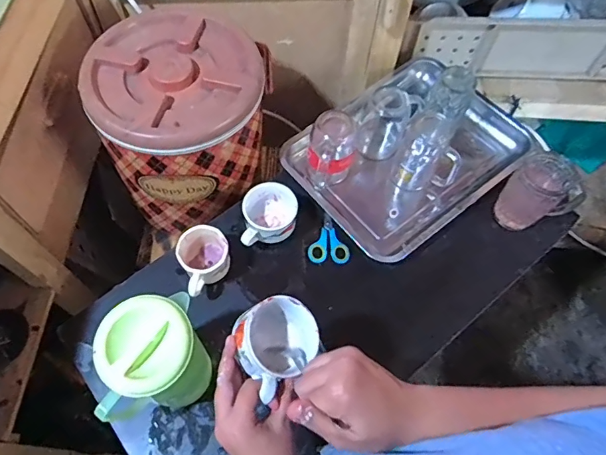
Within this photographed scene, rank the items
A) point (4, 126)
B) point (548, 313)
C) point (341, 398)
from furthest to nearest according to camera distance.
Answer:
point (548, 313), point (4, 126), point (341, 398)

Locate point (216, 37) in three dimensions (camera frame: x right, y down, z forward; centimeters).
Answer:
(-13.9, -30.0, 70.7)

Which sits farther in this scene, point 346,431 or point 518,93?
point 518,93

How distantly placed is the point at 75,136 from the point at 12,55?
0.207 metres

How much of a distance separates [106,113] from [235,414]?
0.443 m

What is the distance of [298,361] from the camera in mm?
483

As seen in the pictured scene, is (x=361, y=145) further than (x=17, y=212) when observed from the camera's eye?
Yes

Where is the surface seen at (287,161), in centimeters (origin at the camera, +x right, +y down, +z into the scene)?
(-3.1, -11.7, 79.8)

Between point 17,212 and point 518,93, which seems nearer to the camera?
point 17,212

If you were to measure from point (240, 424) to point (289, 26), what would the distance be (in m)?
0.731

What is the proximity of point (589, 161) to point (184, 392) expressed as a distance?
141.6 cm

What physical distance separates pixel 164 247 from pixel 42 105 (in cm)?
32.7

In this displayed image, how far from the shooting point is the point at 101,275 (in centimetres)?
95.6

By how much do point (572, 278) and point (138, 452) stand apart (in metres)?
1.428

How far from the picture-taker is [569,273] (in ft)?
5.026

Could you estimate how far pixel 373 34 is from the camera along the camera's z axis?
0.863 metres

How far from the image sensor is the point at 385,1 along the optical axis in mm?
786

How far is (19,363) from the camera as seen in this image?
66.3 centimetres

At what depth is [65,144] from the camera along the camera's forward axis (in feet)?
2.449

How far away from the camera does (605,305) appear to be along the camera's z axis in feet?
4.970

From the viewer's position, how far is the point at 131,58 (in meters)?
0.668

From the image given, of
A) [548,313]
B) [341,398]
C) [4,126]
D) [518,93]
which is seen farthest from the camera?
[548,313]

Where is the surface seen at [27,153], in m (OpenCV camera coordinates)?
(-0.412, -0.110, 0.635)
